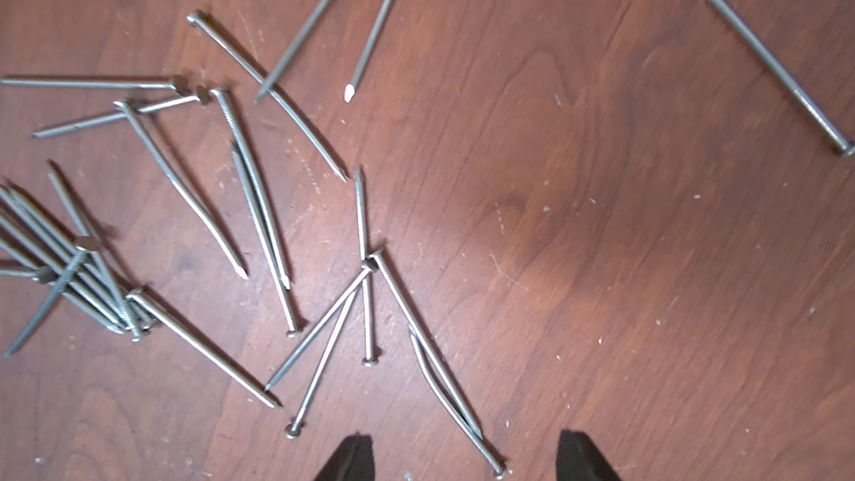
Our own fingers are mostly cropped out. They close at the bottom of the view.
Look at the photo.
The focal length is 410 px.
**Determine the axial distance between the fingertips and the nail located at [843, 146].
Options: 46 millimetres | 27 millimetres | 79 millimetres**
79 millimetres

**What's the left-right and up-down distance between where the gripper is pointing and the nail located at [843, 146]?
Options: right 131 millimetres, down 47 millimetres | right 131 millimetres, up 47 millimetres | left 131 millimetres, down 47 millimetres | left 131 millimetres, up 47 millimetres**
right 131 millimetres, up 47 millimetres

